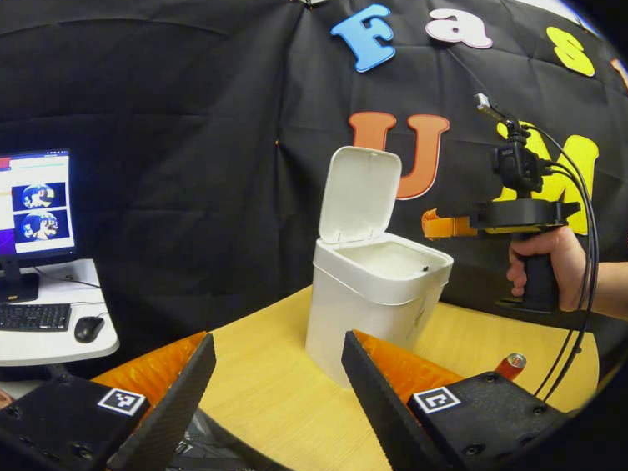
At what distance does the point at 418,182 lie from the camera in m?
0.719

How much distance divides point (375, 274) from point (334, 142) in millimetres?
615

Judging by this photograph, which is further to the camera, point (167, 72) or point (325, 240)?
point (167, 72)

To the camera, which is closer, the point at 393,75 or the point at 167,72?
the point at 167,72

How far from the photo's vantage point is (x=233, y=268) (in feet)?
3.192

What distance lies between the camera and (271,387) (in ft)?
1.406

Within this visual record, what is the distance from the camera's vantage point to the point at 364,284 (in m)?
0.371

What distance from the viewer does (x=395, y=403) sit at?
0.252 ft

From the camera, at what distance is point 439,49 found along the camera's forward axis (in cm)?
56.9

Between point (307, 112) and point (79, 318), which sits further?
point (307, 112)

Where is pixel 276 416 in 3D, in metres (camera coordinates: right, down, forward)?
(-0.052, 0.356, 0.357)

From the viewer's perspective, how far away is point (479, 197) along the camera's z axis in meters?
0.623

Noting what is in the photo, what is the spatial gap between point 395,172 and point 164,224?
0.706 metres

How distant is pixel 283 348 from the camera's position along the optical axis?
0.551m

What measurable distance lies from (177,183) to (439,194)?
793 millimetres

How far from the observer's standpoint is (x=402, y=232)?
769 mm

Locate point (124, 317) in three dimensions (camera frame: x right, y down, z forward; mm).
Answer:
(-680, 352, 752)

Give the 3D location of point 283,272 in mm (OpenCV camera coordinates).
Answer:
(-121, 167, 1047)

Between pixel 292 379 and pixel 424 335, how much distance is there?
0.368 meters

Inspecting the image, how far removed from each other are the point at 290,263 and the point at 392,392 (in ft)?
3.052

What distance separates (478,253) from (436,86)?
56.5 cm
